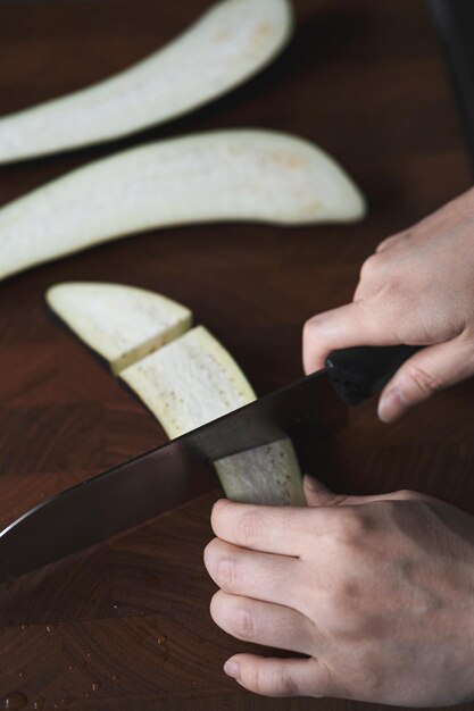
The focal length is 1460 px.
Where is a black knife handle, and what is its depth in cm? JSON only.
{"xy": [365, 369], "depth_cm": 62.4}
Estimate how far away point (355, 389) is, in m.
0.63
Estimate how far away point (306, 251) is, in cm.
72.1
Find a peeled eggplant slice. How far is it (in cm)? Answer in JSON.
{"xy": [179, 377], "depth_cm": 66.3}
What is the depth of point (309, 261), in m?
0.72
